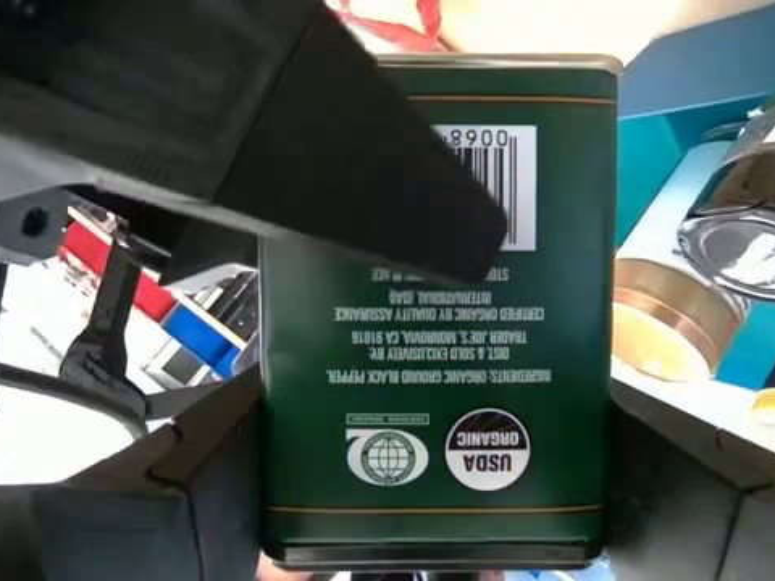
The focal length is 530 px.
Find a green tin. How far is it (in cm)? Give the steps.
Pixel: (436, 380)
Edge pixels: (262, 307), (609, 318)
Span in pixels = √((609 - 262)² + (318 - 307)²) = 347 px
True span ≈ 5.4 cm
Depth = focal length × true span / span in pixels = 530 × 5.4 / 347 = 8.2 cm
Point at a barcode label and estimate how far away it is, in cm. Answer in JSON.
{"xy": [494, 147], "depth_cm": 7.8}
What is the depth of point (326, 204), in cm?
6.4
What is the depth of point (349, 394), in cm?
8.1
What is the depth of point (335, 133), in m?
0.06
